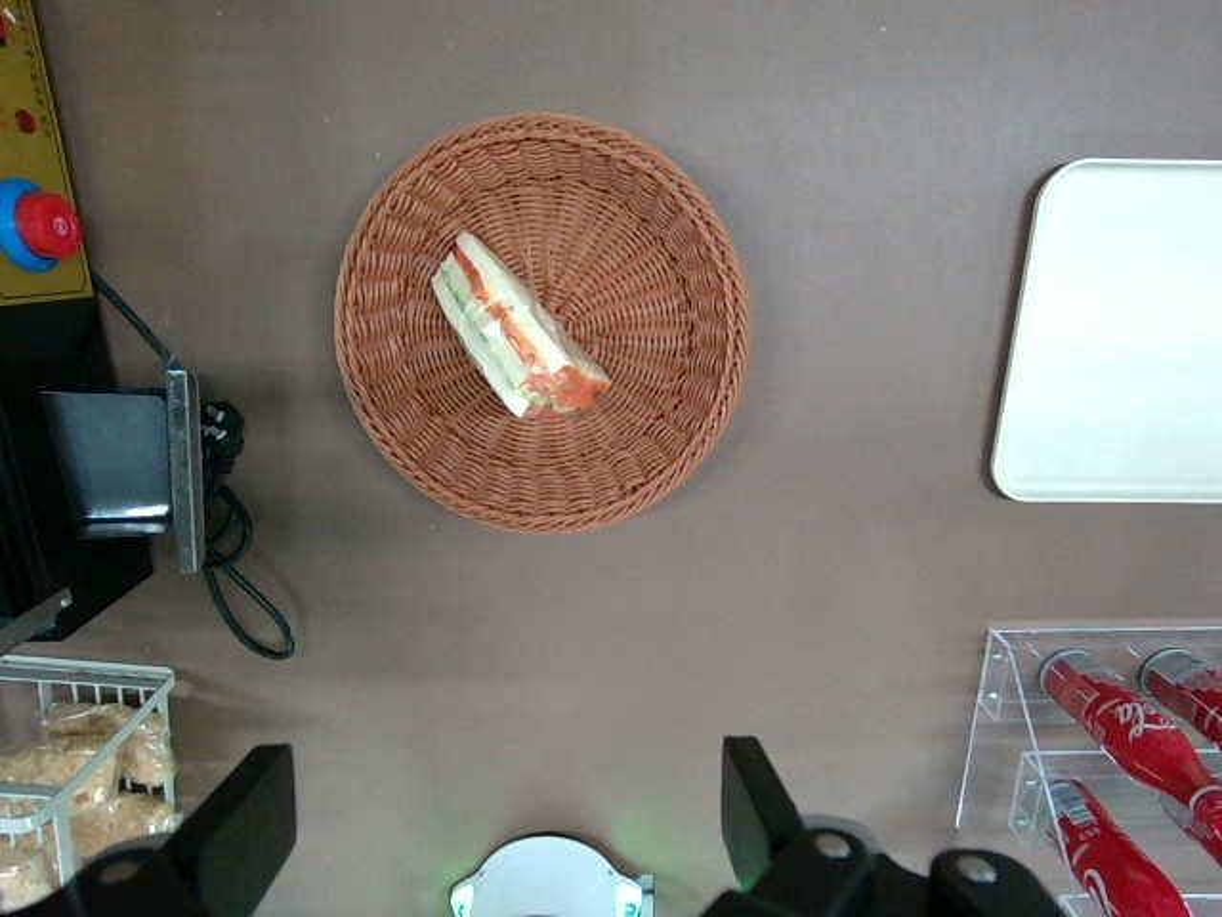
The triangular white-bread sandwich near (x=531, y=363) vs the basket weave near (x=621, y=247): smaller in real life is the triangular white-bread sandwich.
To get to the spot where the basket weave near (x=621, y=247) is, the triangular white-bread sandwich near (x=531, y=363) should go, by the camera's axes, 5.6 centimetres to the right, 9.7 centimetres up and 8.2 centimetres forward.
